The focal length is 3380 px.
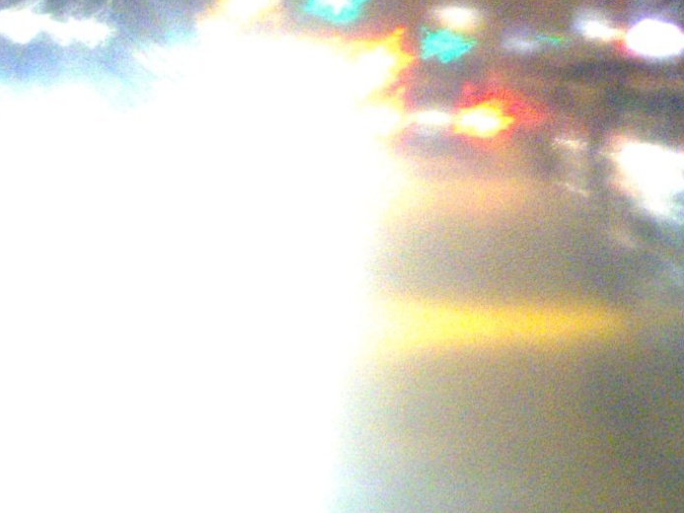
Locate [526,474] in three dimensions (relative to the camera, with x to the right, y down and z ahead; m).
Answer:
(0.73, 0.85, 13.33)

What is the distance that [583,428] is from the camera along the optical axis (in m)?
14.6

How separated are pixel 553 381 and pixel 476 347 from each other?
2582 millimetres

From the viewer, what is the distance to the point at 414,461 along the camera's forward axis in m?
13.3

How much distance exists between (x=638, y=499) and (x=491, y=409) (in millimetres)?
2977

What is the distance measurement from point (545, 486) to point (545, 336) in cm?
737

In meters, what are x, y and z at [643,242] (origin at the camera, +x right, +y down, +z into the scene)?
(2.67, -0.12, 29.87)

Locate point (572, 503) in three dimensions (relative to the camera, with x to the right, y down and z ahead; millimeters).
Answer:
(829, 881, 12140)

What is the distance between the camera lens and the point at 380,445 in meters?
14.1

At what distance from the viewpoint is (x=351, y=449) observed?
46.9 feet

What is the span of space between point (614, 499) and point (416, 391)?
14.2 feet

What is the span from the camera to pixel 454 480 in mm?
12943

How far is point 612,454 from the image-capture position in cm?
1386

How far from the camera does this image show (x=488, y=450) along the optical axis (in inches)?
546

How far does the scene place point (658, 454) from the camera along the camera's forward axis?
1372 centimetres

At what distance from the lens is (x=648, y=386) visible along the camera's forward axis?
16500 mm
